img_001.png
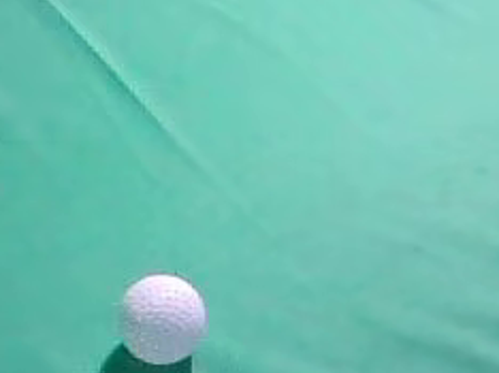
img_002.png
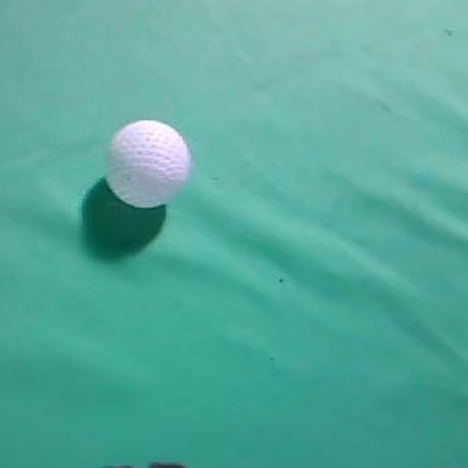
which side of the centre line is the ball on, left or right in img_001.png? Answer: left
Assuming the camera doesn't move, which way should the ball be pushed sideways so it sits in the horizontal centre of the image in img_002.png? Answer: right
